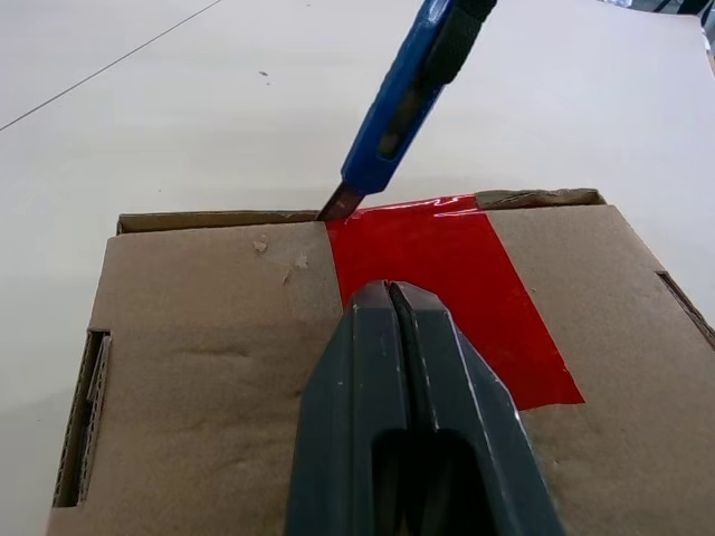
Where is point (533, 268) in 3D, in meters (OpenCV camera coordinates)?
(0.048, 0.000, 0.119)

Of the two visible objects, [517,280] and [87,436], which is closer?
[87,436]

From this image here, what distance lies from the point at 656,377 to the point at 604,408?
17 mm

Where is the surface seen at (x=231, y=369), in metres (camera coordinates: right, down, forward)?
(-0.027, 0.021, 0.094)

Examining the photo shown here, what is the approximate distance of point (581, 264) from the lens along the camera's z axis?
122 millimetres

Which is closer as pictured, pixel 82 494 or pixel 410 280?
pixel 82 494

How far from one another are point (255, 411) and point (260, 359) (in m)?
0.012

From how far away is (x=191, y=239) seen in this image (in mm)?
112

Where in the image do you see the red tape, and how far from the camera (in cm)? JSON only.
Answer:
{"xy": [446, 279], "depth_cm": 11.3}

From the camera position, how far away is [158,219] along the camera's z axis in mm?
117

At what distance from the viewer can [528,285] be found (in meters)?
0.115

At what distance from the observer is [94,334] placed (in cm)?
9.5

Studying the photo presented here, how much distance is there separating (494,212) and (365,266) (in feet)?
0.146

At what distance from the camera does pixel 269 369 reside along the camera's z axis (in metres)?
0.093

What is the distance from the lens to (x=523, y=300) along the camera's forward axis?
0.363 ft

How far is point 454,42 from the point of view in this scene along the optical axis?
8.9 centimetres

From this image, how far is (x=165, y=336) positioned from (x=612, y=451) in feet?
0.318
